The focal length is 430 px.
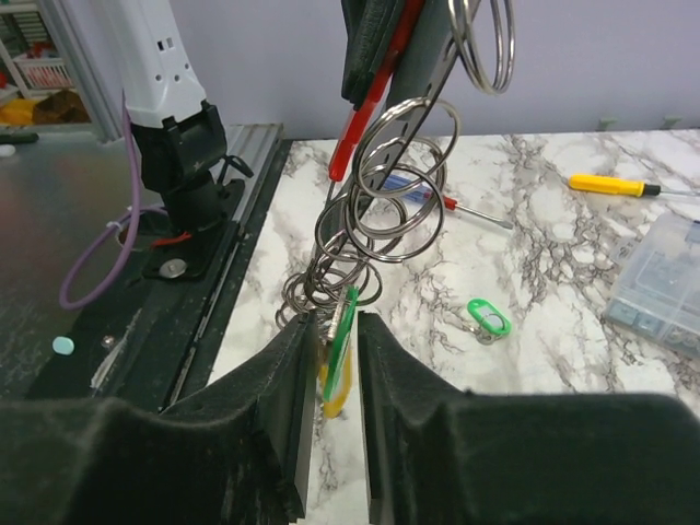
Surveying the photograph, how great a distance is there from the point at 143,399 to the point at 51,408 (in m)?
0.37

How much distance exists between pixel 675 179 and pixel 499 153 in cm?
22.3

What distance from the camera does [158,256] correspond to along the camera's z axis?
48.6cm

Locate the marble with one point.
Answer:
(438, 361)

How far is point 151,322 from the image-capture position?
420mm

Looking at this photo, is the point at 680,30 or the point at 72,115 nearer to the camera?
the point at 680,30

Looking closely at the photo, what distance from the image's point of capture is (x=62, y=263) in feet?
1.63

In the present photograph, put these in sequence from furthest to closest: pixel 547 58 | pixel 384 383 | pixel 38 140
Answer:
pixel 38 140
pixel 547 58
pixel 384 383

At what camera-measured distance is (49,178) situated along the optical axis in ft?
2.15

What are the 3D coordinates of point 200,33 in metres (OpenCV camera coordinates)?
(-0.236, -0.360, 0.657)

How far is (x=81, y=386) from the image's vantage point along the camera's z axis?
366mm

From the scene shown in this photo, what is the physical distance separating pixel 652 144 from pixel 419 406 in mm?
724

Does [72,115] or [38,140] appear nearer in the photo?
[38,140]

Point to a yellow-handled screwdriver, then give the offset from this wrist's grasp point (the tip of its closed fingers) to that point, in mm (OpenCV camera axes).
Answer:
(607, 184), offset (320, -120, 376)

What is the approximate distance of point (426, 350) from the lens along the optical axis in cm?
37.4

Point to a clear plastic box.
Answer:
(667, 279)

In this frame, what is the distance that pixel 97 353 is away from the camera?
39.1 centimetres

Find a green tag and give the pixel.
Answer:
[342, 324]

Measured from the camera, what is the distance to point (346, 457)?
1.013 ft

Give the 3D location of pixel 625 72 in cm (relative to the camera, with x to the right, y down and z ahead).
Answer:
(42.2, -29.9, 65.7)

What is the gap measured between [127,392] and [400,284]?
0.875ft
